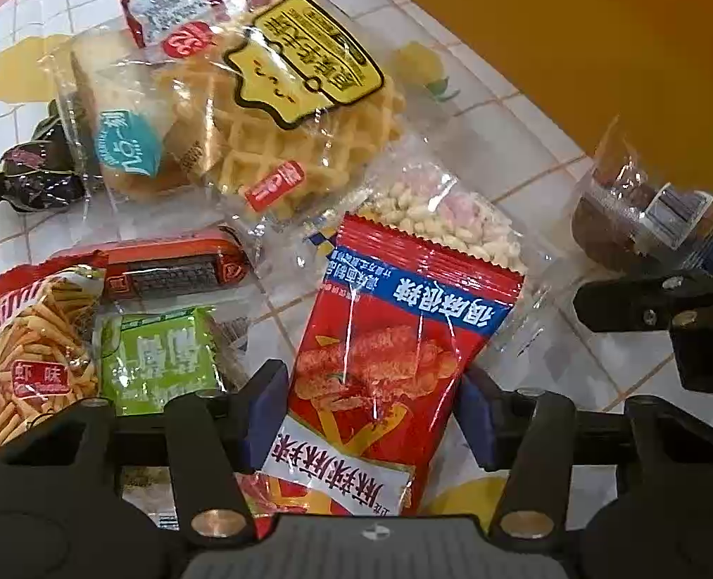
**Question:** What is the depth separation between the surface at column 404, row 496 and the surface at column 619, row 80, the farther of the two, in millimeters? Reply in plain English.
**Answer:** The depth gap between the surface at column 404, row 496 and the farther surface at column 619, row 80 is 37 millimeters.

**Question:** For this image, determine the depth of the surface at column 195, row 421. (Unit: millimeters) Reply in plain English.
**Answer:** From where the picture was taken, the surface at column 195, row 421 is about 91 millimeters away.

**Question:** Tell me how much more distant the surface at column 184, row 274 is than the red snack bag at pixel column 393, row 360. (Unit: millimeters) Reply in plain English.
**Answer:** The depth of the surface at column 184, row 274 exceeds that of the red snack bag at pixel column 393, row 360 by 37 millimeters.

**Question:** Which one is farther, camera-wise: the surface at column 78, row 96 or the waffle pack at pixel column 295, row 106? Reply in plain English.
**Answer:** Of the two, the surface at column 78, row 96 and the waffle pack at pixel column 295, row 106, the farther is the surface at column 78, row 96.

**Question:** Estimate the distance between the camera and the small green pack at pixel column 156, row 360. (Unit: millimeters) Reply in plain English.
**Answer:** The small green pack at pixel column 156, row 360 appears at a camera distance of 166 millimeters.

